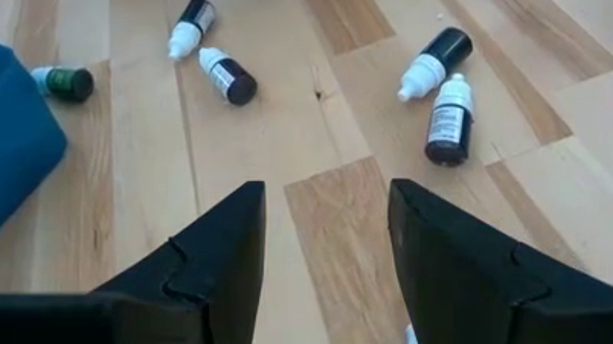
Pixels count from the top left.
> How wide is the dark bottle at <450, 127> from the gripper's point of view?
To fit around the dark bottle at <450, 127>, the fingers should spread 18 mm.
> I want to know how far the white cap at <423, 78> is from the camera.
Relative to the camera, the white cap at <423, 78> sits at a depth of 244 mm.
